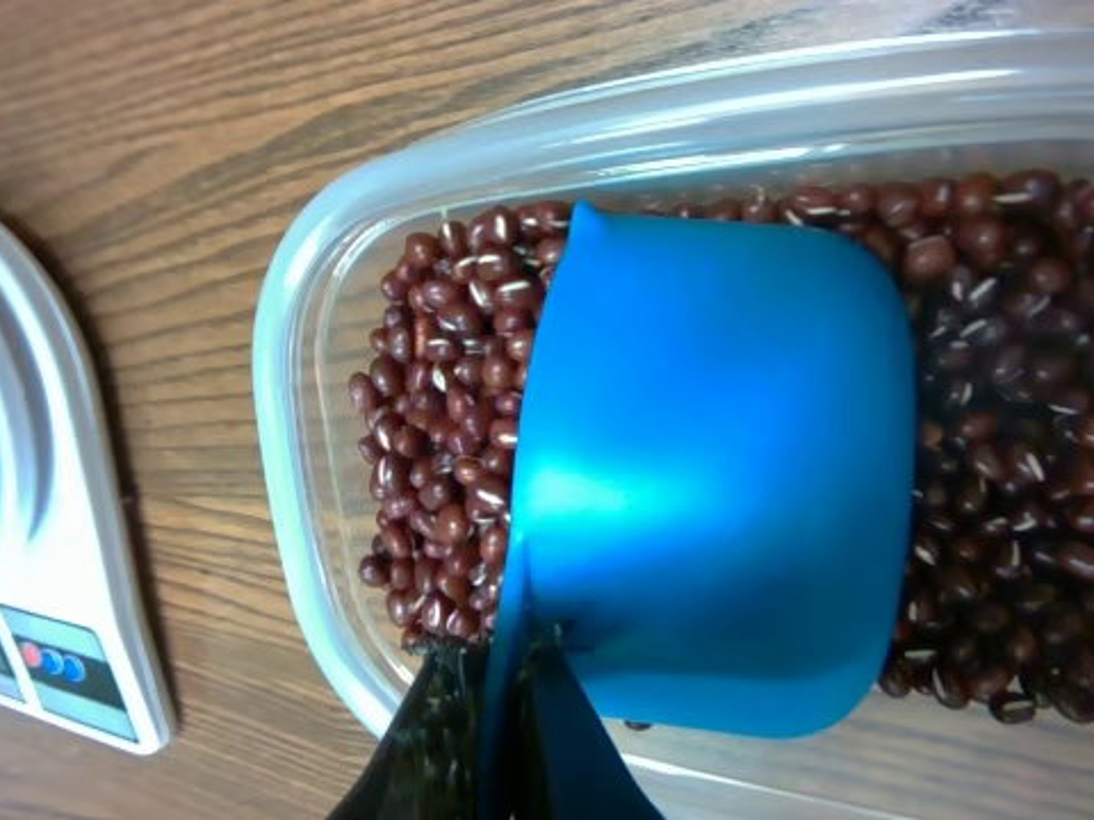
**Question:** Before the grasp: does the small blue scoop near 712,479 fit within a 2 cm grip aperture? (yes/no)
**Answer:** no

